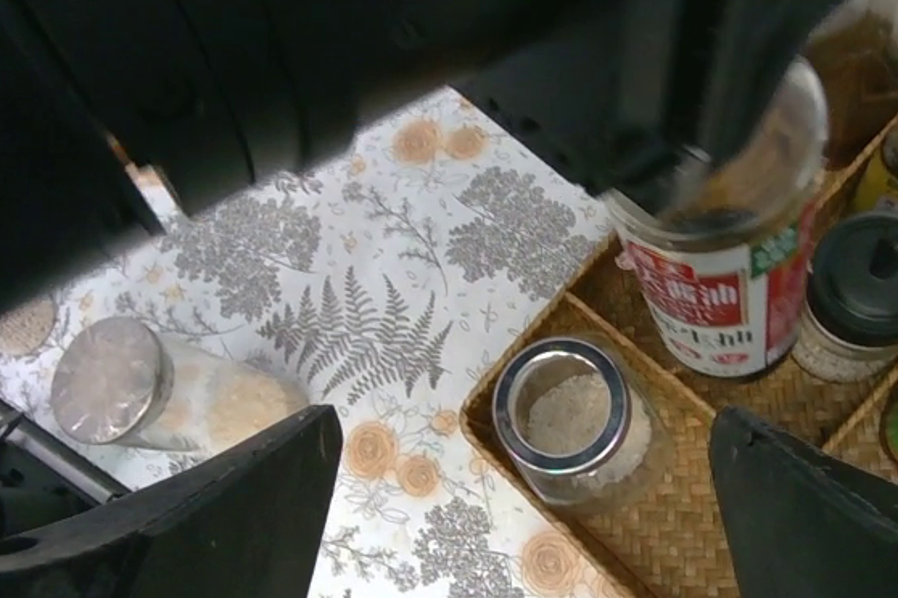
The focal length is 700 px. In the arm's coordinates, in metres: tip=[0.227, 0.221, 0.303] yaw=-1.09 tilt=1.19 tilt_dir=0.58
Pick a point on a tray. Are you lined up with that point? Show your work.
Tray: at (652, 544)
Going straight down, the gripper lands at: (651, 504)
Gap right in the image ≈ -0.001 m
Gap up in the image ≈ -0.023 m
Image right, in the arm's axes = (cos(yaw), sin(yaw)) = (cos(-1.09), sin(-1.09)) = (0.462, -0.887)
Image up, in the arm's axes = (-sin(yaw), cos(yaw)) = (0.887, 0.462)
Move = gap right × image right + gap up × image up = -0.001 × (0.462, -0.887) + (-0.023) × (0.887, 0.462) = (-0.021, -0.010) m
New position = tip + move = (0.227, 0.221) + (-0.021, -0.010) = (0.206, 0.211) m
Length of the move = √((-0.021)² + (-0.010)²) = 0.023 m
Lined up (within 0.02 m)? 0.023 ≥ 0.02, so no
